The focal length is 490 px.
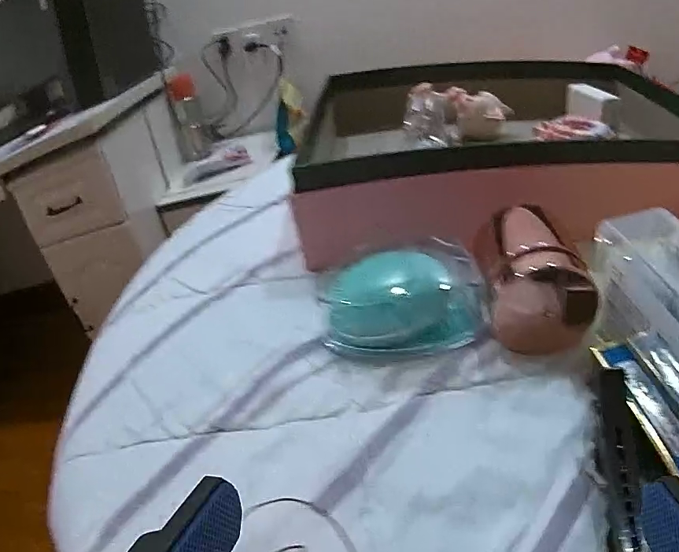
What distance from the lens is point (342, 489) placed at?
14.7 centimetres

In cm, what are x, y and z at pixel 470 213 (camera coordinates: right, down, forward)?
(6.5, -3.2, 24.0)

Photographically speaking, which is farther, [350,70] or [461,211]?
[350,70]

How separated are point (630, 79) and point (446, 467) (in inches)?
15.63

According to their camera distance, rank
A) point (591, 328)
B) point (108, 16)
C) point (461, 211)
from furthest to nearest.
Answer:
point (108, 16)
point (461, 211)
point (591, 328)

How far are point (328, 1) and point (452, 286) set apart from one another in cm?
130.0

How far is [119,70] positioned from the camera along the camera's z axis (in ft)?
3.56

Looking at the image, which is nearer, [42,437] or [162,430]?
[162,430]

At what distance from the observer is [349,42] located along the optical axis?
4.240 ft

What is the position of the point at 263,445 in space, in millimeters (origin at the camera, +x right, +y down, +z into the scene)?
(-29, 60, 169)

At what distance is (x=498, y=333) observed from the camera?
18.5 cm

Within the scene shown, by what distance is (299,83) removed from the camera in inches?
53.83

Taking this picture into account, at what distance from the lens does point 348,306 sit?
0.643 ft

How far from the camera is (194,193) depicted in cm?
117.4

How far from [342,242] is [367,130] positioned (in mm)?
214

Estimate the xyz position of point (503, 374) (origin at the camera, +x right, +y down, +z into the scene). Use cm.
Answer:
(6.2, 3.7, 17.5)

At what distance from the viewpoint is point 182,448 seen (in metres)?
0.17

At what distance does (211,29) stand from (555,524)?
148.6 cm

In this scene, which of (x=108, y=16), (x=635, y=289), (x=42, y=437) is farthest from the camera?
(x=42, y=437)

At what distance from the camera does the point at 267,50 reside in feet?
4.27

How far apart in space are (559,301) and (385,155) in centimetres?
10.7

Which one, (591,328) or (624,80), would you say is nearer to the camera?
(591,328)

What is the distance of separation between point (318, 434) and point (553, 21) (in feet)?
4.74
